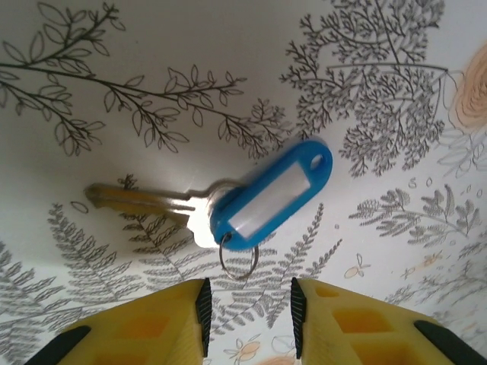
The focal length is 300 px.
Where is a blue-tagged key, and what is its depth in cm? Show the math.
Pixel: (251, 212)
Endpoints: (216, 241), (327, 147)
Size in the image = √((327 - 216)² + (241 - 147)²) = 145 px
Physical size ≈ 4.9 cm
Depth = focal length × physical size / size in the image = 300 × 4.9 / 145 = 10.1 cm
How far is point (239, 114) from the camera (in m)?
0.083
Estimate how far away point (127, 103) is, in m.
0.071
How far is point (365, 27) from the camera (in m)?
0.083
